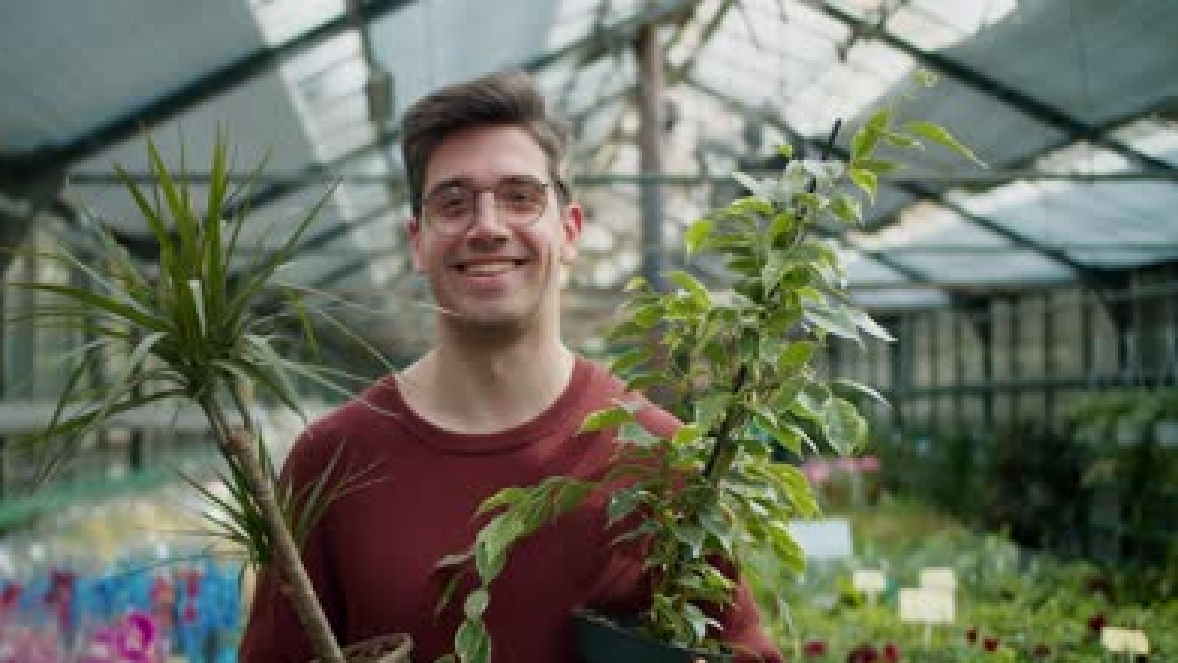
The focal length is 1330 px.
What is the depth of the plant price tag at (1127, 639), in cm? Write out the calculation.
Edges: (1099, 637), (1149, 643)
Physical span ≈ 9.3 cm
Span in the image = √((1149 - 1099)² + (643 - 637)²) = 50 px
Depth = focal length × physical span / span in the image = 1330 × 9.3 / 50 = 247.4 cm
